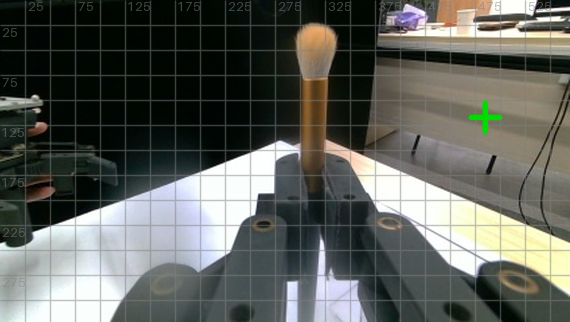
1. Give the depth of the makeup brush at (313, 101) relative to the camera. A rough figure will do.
Around 3 inches.
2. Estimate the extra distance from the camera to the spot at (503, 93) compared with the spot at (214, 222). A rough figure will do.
Around 30 inches.
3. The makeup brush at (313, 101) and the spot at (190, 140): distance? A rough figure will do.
Around 50 inches.
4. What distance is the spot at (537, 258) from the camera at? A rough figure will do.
Around 13 inches.
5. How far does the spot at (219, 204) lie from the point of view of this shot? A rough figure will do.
Around 17 inches.
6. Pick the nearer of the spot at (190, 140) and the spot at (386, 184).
The spot at (386, 184).
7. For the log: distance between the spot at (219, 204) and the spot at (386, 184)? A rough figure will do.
Around 11 inches.
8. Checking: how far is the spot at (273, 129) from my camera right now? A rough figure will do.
Around 62 inches.
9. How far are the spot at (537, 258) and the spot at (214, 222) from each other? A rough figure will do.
Around 15 inches.
